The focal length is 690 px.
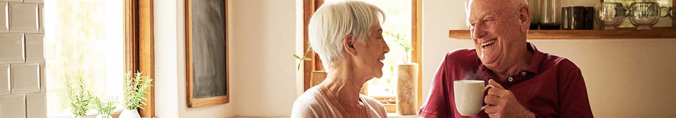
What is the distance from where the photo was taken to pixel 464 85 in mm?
1782

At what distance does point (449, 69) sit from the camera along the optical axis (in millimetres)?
2283

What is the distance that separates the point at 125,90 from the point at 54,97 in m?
0.38

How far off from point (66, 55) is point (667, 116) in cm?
258

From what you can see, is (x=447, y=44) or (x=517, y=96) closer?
(x=517, y=96)

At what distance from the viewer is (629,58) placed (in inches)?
122

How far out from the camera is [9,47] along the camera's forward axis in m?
1.82

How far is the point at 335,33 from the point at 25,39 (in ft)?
2.81

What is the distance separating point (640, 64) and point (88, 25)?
7.82 ft

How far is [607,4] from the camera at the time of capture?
2944 millimetres

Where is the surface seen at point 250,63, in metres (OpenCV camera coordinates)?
(-0.44, 0.02, 3.48)

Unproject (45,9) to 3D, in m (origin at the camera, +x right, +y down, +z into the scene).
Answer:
(-1.08, -0.18, 2.51)

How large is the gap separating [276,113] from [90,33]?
1.06 meters

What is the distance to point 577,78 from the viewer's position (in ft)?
6.86

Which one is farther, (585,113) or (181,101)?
(181,101)

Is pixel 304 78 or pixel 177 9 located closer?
pixel 177 9

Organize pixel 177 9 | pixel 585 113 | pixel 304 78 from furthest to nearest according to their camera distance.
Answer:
pixel 304 78 → pixel 177 9 → pixel 585 113

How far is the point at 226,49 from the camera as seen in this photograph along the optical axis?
3.40m

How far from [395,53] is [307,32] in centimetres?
46

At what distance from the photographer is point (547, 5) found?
303cm

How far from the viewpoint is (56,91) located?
8.56ft

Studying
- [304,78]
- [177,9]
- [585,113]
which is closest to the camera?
[585,113]

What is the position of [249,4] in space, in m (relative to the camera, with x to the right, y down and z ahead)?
(-0.45, -0.27, 3.45)
